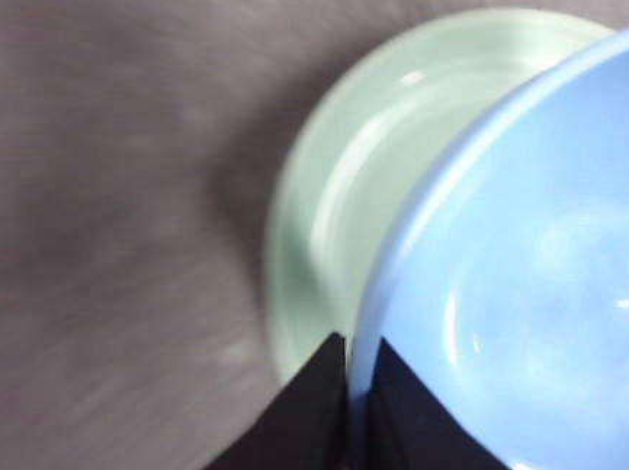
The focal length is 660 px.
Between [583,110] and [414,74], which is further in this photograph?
[414,74]

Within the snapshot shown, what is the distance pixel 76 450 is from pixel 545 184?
0.168 metres

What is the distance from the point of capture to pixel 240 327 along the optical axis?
23.8 cm

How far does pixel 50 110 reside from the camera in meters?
0.242

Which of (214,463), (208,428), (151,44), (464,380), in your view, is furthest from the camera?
(151,44)

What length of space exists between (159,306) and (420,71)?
130mm

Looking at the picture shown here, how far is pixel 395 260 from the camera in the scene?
0.323 feet

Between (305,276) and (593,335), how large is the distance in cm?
10.1

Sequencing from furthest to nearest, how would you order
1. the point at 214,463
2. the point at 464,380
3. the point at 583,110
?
the point at 464,380 → the point at 583,110 → the point at 214,463

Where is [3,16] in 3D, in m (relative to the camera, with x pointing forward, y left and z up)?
(0.245, 0.113, 0.080)

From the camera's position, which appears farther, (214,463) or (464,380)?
(464,380)

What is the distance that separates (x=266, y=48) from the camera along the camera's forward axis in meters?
0.257

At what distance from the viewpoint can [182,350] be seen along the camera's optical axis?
23.4 cm

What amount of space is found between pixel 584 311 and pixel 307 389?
91 mm

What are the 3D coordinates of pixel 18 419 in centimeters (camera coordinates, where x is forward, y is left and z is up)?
(22.1, 9.3, -5.8)

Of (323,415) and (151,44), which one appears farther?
(151,44)

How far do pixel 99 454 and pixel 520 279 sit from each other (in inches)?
5.80

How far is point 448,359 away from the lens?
157mm

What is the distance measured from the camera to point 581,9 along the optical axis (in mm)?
279

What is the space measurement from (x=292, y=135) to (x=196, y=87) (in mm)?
40

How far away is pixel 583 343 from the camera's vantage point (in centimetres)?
16.2

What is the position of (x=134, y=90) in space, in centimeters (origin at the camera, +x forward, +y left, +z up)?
(24.7, 6.7, 5.4)

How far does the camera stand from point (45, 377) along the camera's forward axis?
0.225 meters
